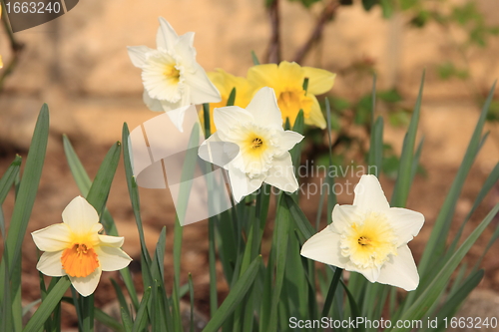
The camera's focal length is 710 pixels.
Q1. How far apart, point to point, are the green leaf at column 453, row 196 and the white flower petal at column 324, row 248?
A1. The 3D distance between the green leaf at column 453, row 196 and the white flower petal at column 324, row 248 comes to 23.4 cm.

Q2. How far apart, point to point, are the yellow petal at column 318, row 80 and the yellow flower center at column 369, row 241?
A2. The 3D distance between the yellow petal at column 318, row 80 and the yellow flower center at column 369, row 241 comes to 17.1 cm.

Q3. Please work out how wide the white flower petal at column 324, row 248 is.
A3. The white flower petal at column 324, row 248 measures 3.2 cm across.

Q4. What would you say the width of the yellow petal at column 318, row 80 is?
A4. Width-wise, the yellow petal at column 318, row 80 comes in at 3.0 cm.

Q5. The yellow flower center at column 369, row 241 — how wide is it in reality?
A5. The yellow flower center at column 369, row 241 is approximately 4.0 cm in width.

